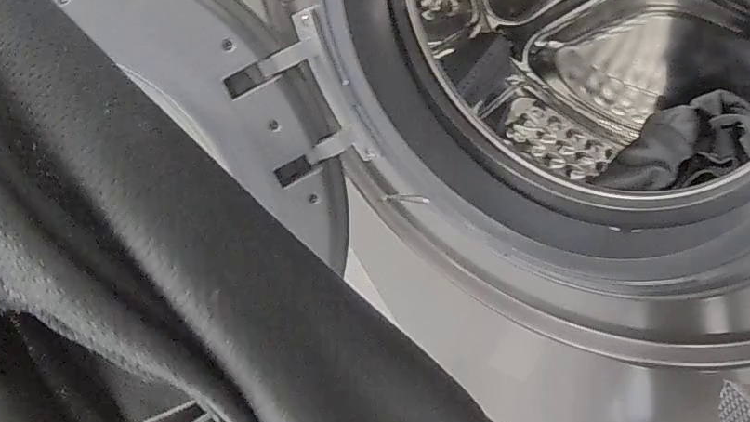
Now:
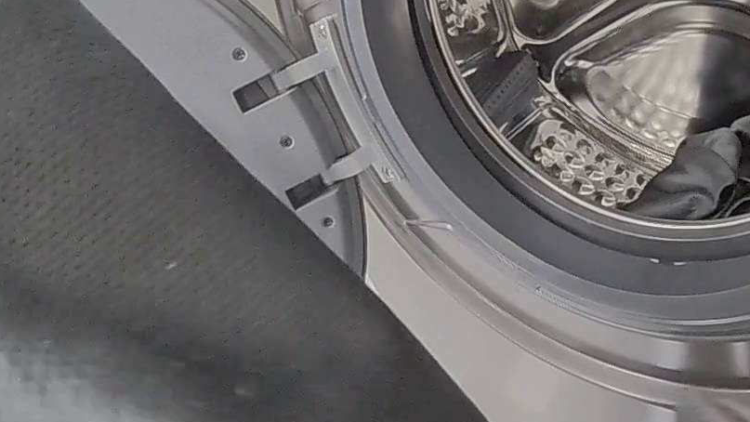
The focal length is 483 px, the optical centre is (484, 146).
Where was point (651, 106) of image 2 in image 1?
[620, 84]
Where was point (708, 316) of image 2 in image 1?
[663, 277]
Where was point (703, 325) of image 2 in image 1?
[658, 286]
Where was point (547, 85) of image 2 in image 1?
[520, 65]
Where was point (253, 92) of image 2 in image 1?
[241, 79]
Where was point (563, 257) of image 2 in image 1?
[532, 226]
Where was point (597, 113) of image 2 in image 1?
[567, 91]
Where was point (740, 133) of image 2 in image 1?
[698, 110]
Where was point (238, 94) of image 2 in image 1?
[227, 82]
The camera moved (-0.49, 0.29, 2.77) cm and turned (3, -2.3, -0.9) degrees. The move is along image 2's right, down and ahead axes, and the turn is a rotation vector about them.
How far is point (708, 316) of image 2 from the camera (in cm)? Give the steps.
Match in image 1: (663, 277)
Lens distortion: too large to triangulate
Depth by eye ~ 23.7 cm
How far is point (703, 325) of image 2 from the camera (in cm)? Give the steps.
Match in image 1: (658, 286)
Lens distortion: too large to triangulate
Depth by eye ~ 24.1 cm
